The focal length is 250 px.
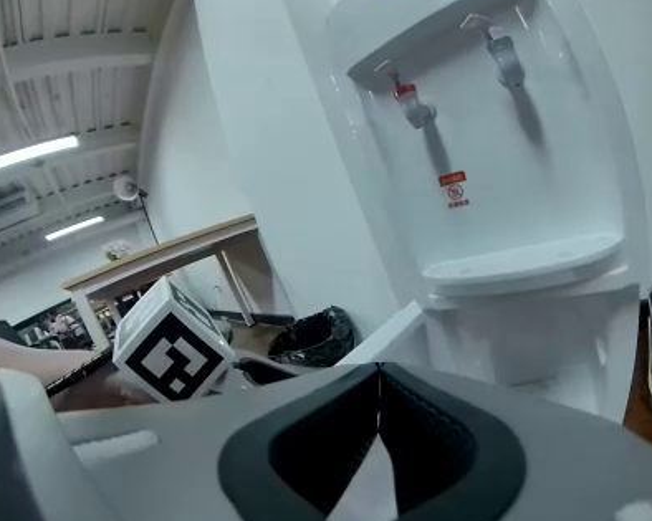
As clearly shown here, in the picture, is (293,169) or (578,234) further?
(293,169)

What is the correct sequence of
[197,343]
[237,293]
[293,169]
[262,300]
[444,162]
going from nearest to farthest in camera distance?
[197,343] → [444,162] → [293,169] → [262,300] → [237,293]

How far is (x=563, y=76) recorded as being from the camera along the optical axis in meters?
0.13

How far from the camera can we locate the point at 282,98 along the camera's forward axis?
633 millimetres

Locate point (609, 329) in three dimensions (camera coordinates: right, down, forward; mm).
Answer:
(356, 102, 186)

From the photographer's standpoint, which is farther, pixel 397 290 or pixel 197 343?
pixel 397 290

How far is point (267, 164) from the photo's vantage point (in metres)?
0.78

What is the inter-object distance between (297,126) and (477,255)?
1.884 ft

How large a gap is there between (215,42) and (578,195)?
1247 millimetres

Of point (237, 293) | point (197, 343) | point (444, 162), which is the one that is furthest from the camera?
point (237, 293)

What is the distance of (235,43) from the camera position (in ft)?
2.30

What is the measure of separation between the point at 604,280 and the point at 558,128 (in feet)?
0.55

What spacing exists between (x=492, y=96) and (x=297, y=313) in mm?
937

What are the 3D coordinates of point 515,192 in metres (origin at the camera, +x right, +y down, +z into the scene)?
(0.206, -0.075, 0.216)

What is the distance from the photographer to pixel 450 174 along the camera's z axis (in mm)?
261

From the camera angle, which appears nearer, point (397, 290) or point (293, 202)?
point (397, 290)

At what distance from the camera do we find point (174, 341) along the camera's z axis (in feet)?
0.56

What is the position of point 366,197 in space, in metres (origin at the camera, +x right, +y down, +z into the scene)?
(0.096, -0.155, 0.592)

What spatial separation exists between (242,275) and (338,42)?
1.85m

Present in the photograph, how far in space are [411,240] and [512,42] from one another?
0.25 metres

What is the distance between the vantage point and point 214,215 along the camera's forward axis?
1.85 metres

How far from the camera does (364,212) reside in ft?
1.91

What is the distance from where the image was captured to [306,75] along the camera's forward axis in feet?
1.78
